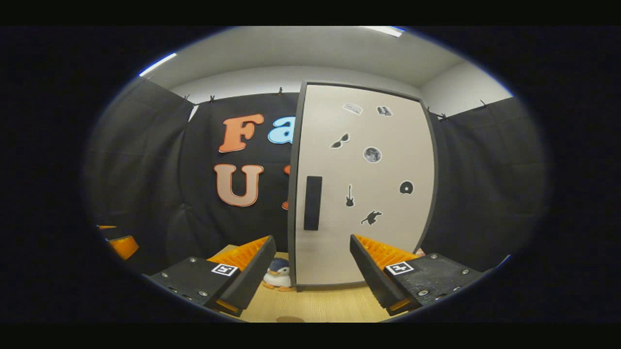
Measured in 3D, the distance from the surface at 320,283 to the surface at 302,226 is 253 millimetres.
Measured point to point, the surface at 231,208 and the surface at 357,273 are 778 millimetres apart.
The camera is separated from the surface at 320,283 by 365 millimetres.
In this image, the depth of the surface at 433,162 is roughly 312 millimetres.
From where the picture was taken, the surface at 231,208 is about 788 millimetres away.
